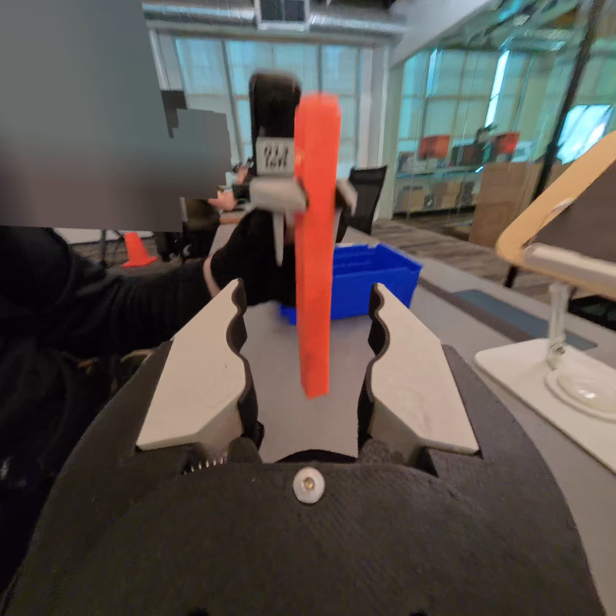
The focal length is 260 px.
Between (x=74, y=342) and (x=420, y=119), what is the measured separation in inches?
242.91

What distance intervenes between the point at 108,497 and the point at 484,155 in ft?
20.773

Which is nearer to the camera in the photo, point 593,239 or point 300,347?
point 300,347

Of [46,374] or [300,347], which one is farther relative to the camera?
[46,374]

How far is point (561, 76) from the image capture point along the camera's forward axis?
160.85 inches

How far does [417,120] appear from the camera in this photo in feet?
15.731

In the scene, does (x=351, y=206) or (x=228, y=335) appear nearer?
(x=228, y=335)

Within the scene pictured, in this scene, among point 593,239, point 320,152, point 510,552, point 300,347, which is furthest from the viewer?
point 593,239

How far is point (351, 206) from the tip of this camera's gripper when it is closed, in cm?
4.8

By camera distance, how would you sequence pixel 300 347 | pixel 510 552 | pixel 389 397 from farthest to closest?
pixel 300 347
pixel 389 397
pixel 510 552

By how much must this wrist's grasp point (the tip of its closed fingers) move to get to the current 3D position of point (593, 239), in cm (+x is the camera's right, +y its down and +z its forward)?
(32.5, -6.4, 14.3)

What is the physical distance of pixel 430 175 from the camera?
4924 mm

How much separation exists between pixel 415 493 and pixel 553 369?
1.562 ft

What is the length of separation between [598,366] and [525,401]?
15.6cm

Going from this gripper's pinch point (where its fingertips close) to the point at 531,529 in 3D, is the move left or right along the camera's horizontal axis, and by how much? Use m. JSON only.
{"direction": "right", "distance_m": 0.040}

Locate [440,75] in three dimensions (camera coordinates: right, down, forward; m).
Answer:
(2.341, -4.086, 4.549)

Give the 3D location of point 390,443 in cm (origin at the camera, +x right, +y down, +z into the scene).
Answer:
(2.2, 3.6, 6.8)

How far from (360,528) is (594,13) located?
2.151 meters

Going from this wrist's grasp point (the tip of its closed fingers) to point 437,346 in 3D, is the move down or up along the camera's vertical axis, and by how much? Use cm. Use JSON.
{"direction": "down", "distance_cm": 2.8}

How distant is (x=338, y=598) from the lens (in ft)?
0.123

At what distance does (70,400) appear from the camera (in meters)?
0.289

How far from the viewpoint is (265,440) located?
30.5 cm

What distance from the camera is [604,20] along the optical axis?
299.2cm

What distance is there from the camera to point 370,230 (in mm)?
1629

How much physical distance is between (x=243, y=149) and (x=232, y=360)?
5543mm

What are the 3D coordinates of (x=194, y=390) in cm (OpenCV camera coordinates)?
(-3.2, 2.3, 7.2)

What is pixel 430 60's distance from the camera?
174.20 inches
